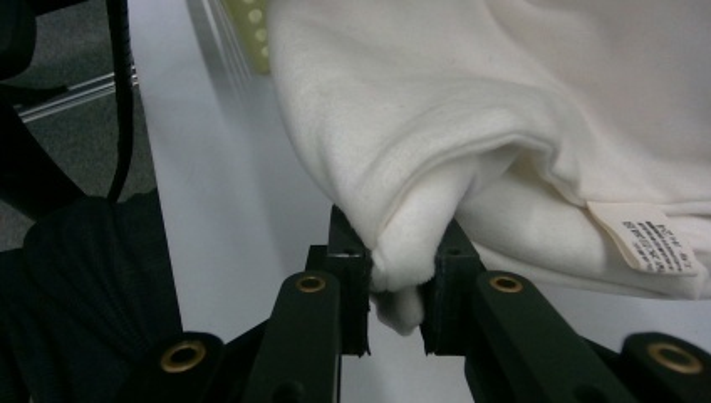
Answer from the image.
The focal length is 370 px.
> i need the depth for the cloth at [403, 244]
Round it. Reply in plain English.
In camera coordinates, the cloth at [403, 244] has a depth of 0.08 m.
> What is the depth value of the surface at [158, 319]? Round it. Reply in plain English.
Looking through the camera, the surface at [158, 319] is about 0.29 m away.
> Any idea how far the surface at [158, 319] is from the surface at [61, 49]? Round it. Reply in plain English.
The direct distance between the surface at [158, 319] and the surface at [61, 49] works out to 1.44 m.
> What's the distance to the surface at [66, 81] from the camera position? Round it. Reply in plain English.
Along the camera's viewing axis, the surface at [66, 81] is 1.19 m out.
> From where this photo was taken, how far away is the surface at [79, 138]? Round it. Reply in plain English.
From the viewpoint of this photo, the surface at [79, 138] is 1.10 m away.
> Less than 0.14 m from the camera: is that where the surface at [237, 267] is?
No.
